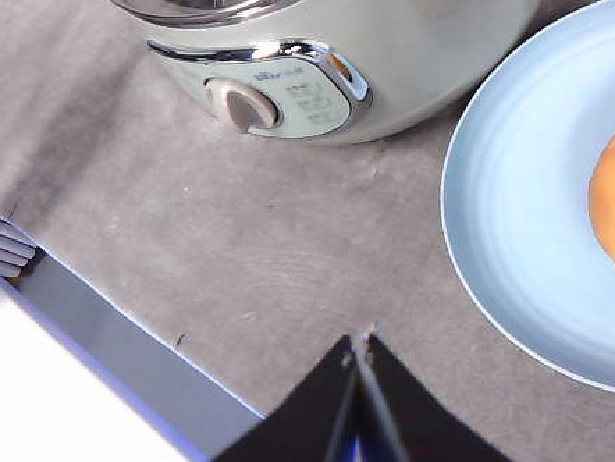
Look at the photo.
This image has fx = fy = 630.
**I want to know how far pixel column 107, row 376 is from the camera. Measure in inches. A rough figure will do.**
17 inches

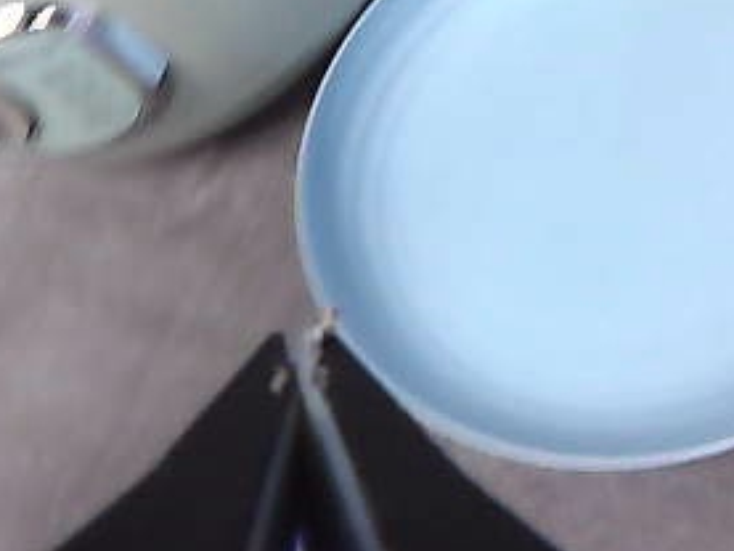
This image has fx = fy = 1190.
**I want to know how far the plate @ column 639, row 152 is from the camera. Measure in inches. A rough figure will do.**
15 inches

